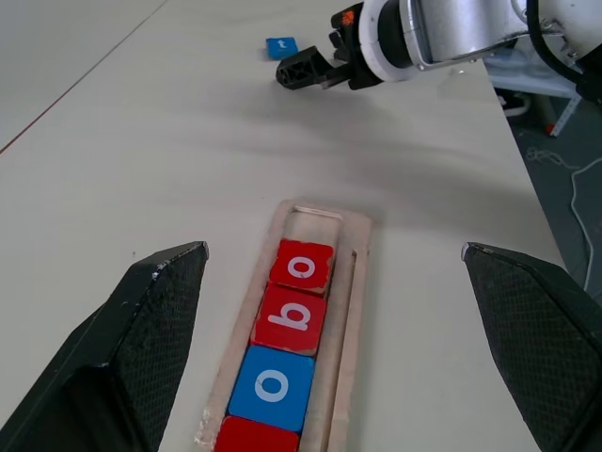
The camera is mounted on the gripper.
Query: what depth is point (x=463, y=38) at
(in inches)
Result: 8.6
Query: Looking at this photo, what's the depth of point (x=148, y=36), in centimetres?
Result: 36.8
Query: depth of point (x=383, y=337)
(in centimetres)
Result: 18.2
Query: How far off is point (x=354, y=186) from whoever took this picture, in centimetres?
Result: 25.1
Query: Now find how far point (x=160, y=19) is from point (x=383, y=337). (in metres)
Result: 0.398
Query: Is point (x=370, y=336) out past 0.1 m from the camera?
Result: Yes.
